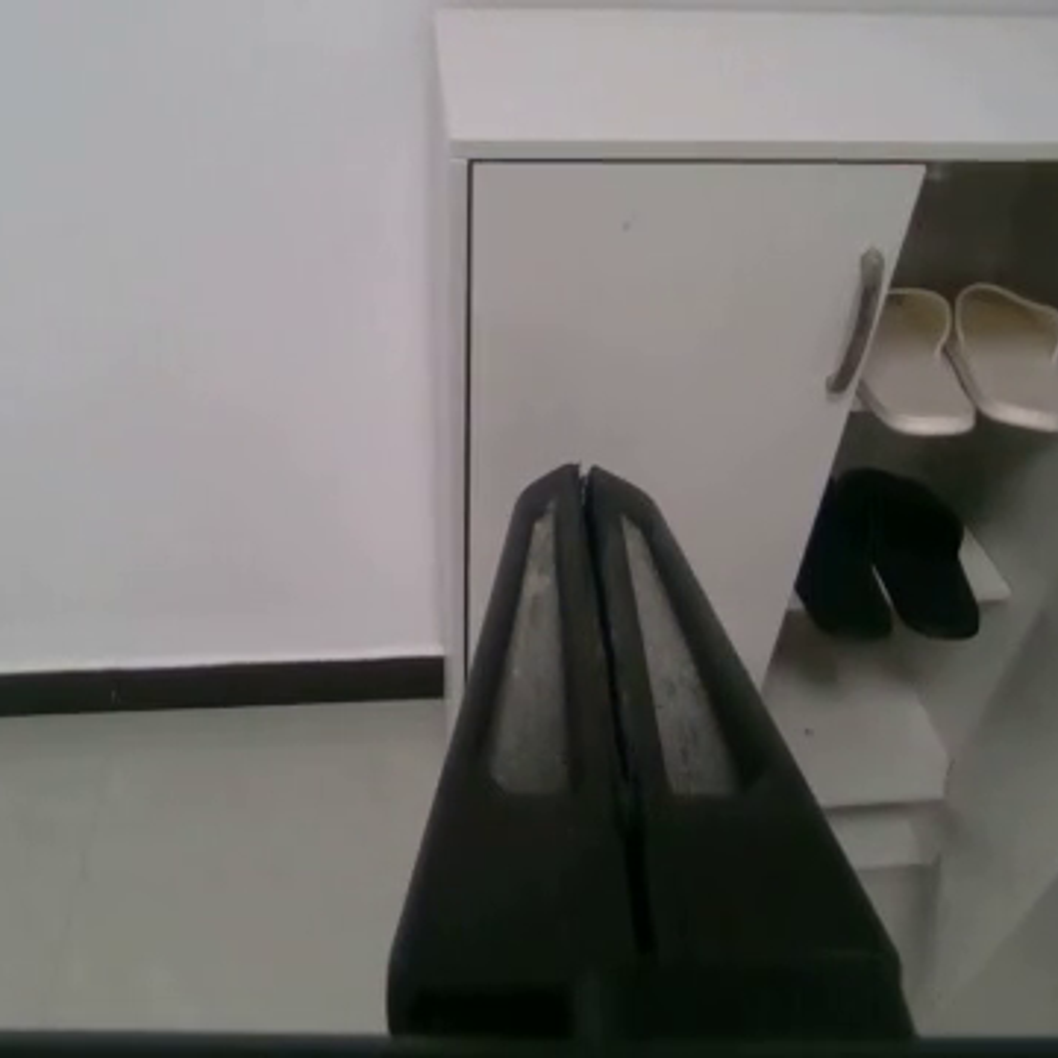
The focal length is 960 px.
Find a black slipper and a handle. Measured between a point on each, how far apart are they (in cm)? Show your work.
Black slipper: at (915, 530), depth: about 99.5 cm
Handle: at (871, 254), depth: about 61.5 cm
Gap across the image: about 26.1 cm
Depth gap = 99.5 - 61.5 = 38.0 cm
Total distance = sqrt(gap across the image^2 + depth gap^2) = sqrt(26.1^2 + 38.0^2) = 46.1 cm
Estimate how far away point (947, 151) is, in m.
0.571
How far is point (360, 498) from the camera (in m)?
1.108
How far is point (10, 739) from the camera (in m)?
1.259
